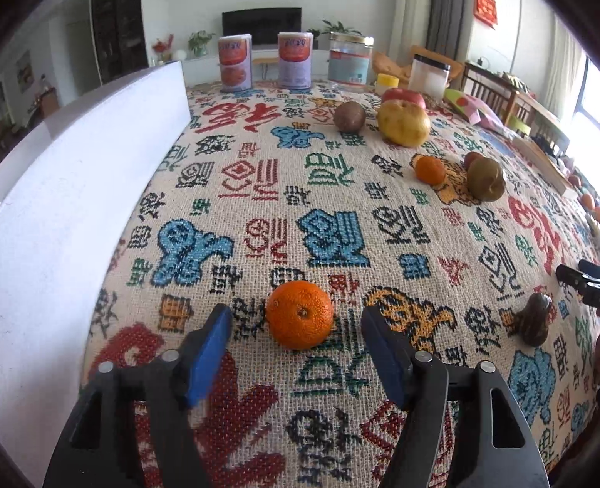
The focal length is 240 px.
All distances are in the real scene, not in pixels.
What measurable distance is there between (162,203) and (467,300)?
0.244m

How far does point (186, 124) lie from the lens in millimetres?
263

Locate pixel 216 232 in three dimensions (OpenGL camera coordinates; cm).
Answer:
(-5.7, 0.8, -15.6)

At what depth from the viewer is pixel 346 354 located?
11.0cm

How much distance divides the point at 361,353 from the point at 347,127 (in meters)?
0.224

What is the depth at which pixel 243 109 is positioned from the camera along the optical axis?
1.001 feet

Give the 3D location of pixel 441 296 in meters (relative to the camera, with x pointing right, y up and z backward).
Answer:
(0.090, -0.033, -0.129)

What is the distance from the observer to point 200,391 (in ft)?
0.214

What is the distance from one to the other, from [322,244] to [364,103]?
328 mm

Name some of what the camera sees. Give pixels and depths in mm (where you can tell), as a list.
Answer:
- white box wall [67,192]
- smaller mandarin [430,170]: 192 mm
- yellow pear [403,122]: 220 mm
- red apple [404,96]: 255 mm
- brown round fruit [349,116]: 231 mm
- greenish pear [485,179]: 174 mm

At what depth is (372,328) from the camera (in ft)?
0.316

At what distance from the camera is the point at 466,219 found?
0.177 metres

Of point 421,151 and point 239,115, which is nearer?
point 421,151

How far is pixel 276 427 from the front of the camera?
86 mm

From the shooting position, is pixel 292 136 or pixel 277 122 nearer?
pixel 292 136

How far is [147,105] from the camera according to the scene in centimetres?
16.2

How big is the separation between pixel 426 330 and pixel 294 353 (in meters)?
0.077

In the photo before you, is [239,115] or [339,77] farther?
[339,77]
